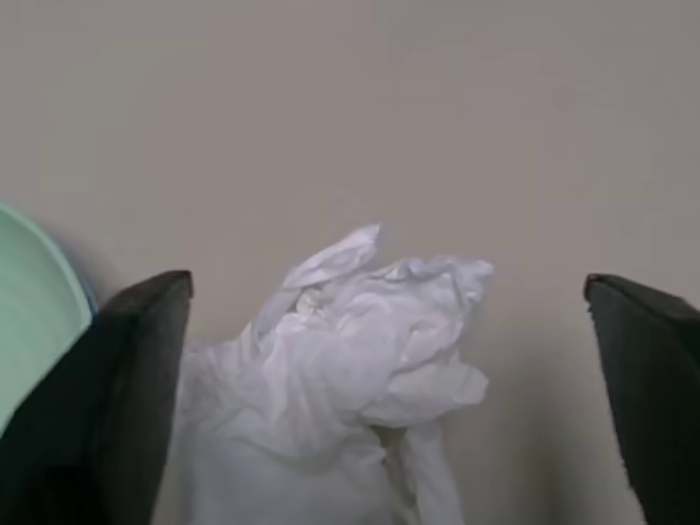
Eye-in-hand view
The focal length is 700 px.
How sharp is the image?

Somewhat soft and blurry.

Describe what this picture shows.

A crumpled, thin white item lies on a plain greyish surface between two dark gripper fingers, with part of a round pale green object at the left edge.

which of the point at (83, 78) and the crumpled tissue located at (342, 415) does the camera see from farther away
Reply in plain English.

Of the two, the point at (83, 78) and the crumpled tissue located at (342, 415), the farther is the point at (83, 78).

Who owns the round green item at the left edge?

The photo can't show that.

